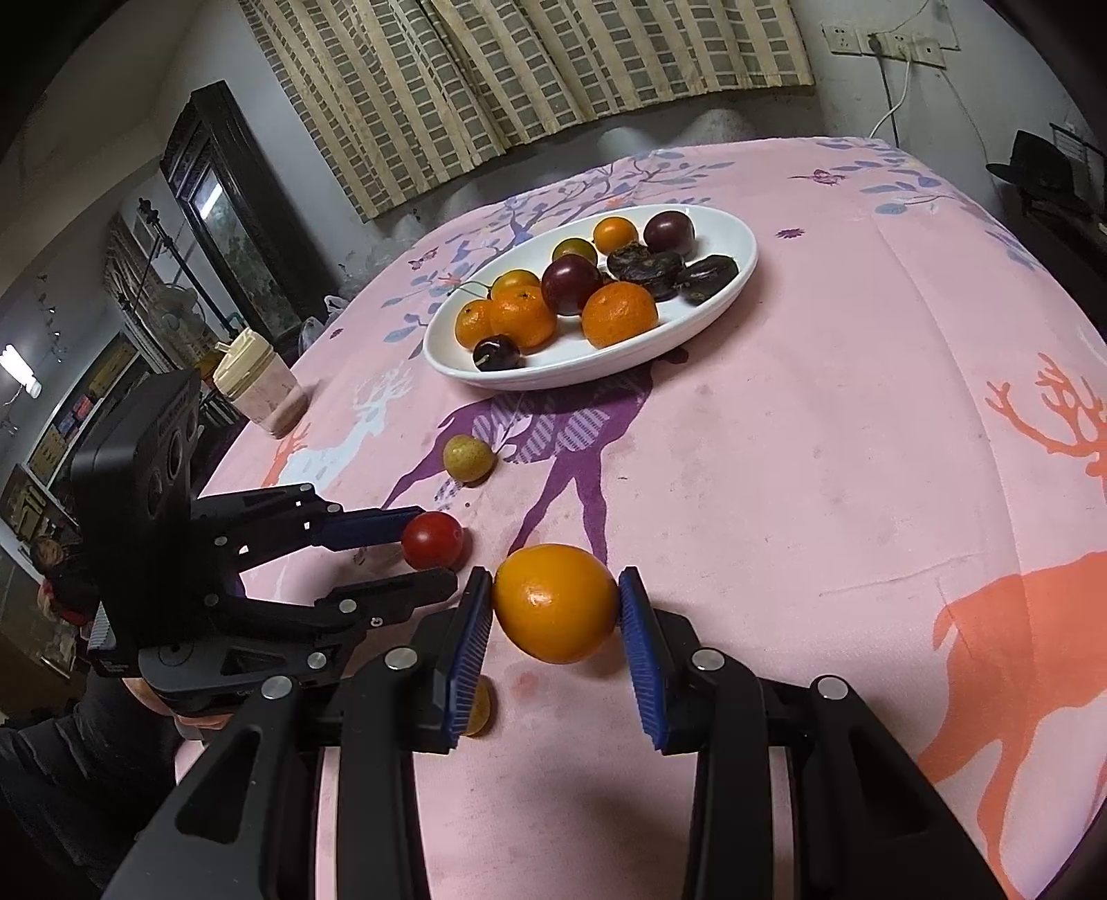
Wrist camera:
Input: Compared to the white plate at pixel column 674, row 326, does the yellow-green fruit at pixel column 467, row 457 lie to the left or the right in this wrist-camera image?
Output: Left.
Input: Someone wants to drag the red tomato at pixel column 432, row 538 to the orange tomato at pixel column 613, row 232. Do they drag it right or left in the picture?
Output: Right.
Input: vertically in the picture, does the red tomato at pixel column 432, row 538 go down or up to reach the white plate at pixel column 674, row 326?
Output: Up.
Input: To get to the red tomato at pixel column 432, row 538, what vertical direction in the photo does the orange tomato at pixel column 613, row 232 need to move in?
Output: Down.
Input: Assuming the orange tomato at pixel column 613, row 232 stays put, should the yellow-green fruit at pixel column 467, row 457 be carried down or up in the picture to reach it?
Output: Up.
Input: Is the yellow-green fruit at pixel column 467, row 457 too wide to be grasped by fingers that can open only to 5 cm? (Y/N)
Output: N.
